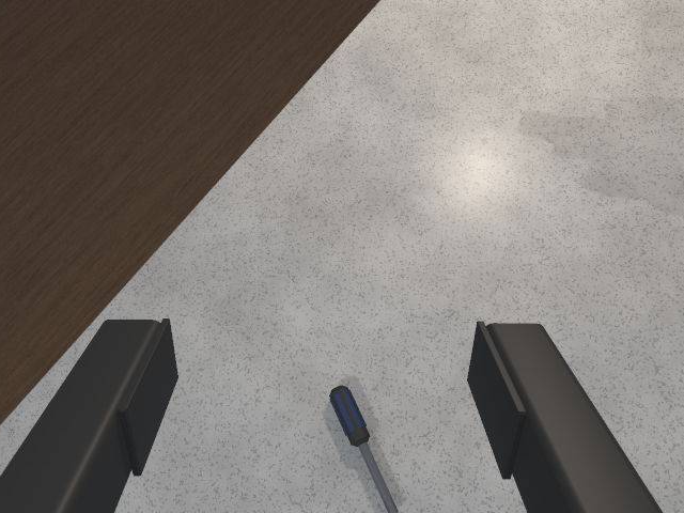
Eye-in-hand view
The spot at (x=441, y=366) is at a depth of 40 cm.
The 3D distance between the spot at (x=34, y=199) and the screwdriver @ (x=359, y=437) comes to 167 cm.
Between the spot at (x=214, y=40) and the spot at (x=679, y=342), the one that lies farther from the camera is the spot at (x=214, y=40).
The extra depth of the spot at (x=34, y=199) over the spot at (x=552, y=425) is 158 cm.
